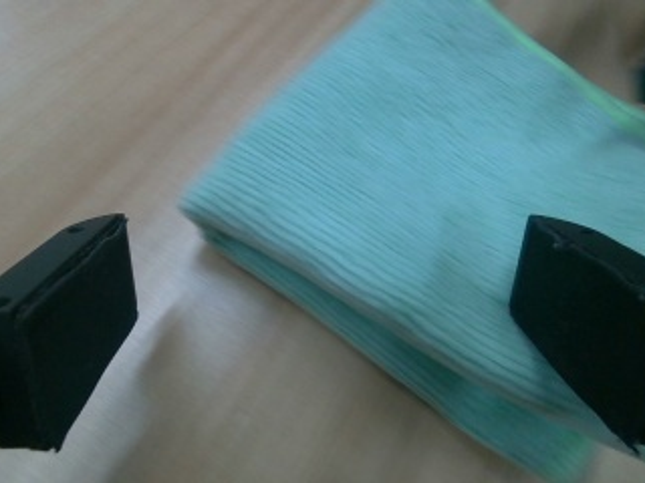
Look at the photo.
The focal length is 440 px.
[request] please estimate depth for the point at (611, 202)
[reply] 132 mm
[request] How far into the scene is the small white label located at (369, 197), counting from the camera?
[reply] Not in frame
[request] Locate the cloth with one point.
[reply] (476, 212)
